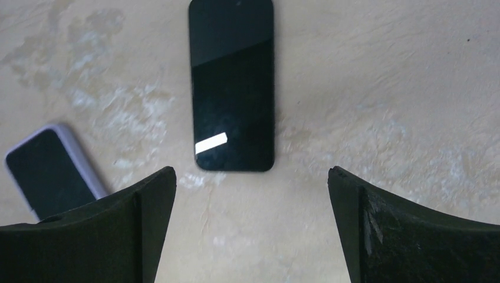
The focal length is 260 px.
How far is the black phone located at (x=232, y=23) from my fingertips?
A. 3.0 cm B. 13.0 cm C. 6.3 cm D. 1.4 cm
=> B.
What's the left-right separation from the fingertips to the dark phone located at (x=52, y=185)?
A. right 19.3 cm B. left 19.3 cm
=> B.
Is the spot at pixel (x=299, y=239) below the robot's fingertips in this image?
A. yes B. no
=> A.
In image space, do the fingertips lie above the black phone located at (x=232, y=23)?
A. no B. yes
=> A.
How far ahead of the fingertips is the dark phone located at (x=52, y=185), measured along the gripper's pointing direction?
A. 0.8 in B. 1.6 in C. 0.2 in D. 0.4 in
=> B.
